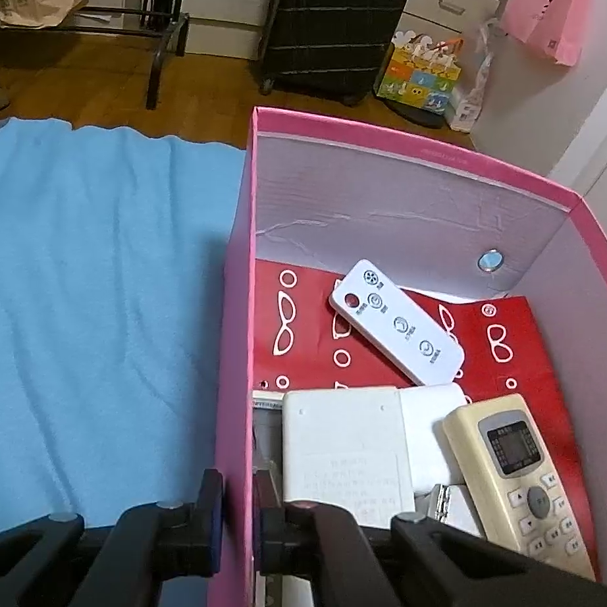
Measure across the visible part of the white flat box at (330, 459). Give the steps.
Real span ≈ 5.2 cm
Opposite edges: (283, 461), (408, 456)
Span in the image = √((408 − 283)² + (461 − 456)²) = 125 px
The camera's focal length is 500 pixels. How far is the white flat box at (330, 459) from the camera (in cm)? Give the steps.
Depth = focal length × real span ÷ span in the image = 500 × 5.2 ÷ 125 = 20.8 cm
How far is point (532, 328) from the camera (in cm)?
26.9
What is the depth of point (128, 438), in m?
0.226
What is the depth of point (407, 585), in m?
0.078
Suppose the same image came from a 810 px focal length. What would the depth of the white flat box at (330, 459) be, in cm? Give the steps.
Depth = focal length × real span ÷ span in the image = 810 × 5.2 ÷ 125 = 33.7 cm
